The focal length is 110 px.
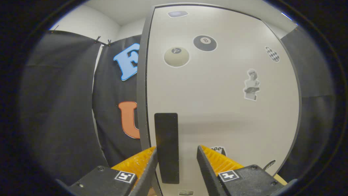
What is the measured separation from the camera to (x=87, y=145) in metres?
0.658

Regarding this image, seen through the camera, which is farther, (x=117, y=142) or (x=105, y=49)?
(x=105, y=49)

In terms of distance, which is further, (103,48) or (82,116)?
(103,48)

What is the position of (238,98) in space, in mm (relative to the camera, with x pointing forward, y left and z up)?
(153, -104, 2)

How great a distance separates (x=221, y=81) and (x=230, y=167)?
0.453ft

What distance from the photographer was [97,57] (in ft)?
2.979

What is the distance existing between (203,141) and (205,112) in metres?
0.054

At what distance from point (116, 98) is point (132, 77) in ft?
0.806

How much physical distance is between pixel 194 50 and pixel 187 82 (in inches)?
2.74

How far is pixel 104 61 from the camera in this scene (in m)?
0.933

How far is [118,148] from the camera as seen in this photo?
735 mm

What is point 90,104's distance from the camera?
807 mm

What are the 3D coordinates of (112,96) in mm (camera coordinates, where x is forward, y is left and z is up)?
(846, 537, 34)

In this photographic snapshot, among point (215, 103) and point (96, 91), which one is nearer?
point (215, 103)

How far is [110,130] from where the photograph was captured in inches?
30.61

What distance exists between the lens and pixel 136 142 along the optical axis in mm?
713

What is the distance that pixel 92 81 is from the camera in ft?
2.790
